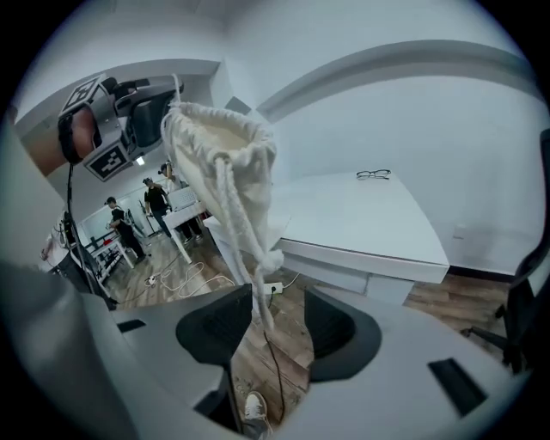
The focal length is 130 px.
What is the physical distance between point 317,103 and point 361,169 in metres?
0.616

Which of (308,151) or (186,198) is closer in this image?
(308,151)

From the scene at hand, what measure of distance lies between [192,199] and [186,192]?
150mm

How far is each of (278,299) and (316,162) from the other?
1.174m

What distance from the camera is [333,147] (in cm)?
87.7

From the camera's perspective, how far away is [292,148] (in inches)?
44.23

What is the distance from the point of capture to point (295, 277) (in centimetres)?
108.9

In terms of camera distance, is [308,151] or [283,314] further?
[308,151]

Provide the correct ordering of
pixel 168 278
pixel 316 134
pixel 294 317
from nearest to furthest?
pixel 294 317, pixel 316 134, pixel 168 278

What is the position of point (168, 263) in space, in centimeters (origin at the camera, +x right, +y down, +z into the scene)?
(-192.4, 77.2, 185.8)

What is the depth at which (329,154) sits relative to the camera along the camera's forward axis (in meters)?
0.926

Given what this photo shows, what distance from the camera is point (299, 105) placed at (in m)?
0.869

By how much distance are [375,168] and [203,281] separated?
1.994m

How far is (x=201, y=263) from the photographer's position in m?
1.689

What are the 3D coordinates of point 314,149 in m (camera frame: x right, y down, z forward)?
(0.325, -0.595, 0.992)

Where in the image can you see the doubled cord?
(234, 204)

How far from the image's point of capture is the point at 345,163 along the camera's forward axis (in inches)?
34.34

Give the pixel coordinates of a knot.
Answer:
(270, 257)

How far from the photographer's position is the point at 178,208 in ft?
5.433
